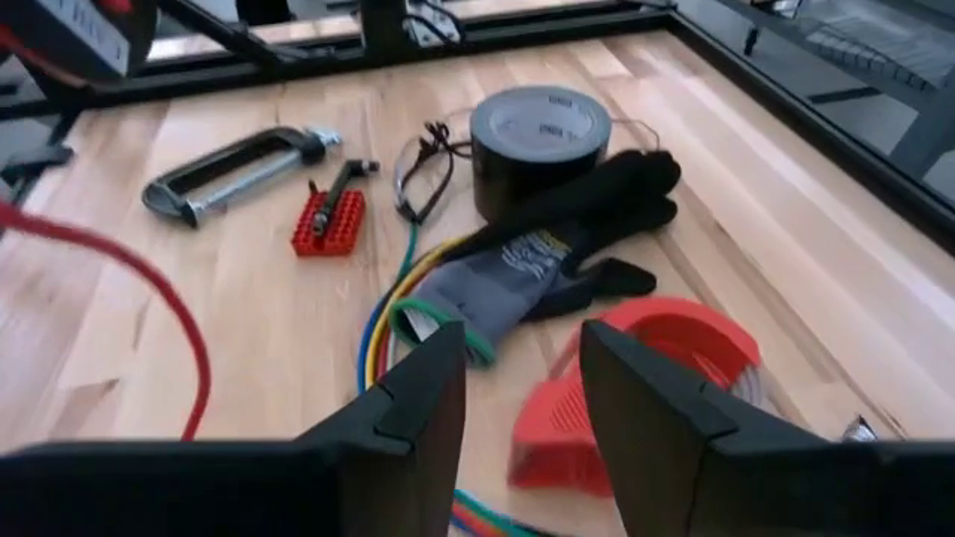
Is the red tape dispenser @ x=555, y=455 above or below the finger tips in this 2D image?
The red tape dispenser @ x=555, y=455 appears below the finger tips in the 2D image.

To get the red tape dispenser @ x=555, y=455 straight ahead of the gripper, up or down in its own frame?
Go down.

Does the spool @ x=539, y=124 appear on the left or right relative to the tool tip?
Should be right.

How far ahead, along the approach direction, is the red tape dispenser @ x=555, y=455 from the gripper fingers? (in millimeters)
The red tape dispenser @ x=555, y=455 is 85 millimeters ahead.

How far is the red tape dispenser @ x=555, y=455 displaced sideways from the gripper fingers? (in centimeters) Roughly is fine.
Maybe 3 centimeters to the right.

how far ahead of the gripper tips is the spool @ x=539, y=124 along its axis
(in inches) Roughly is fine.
Estimated 13 inches.

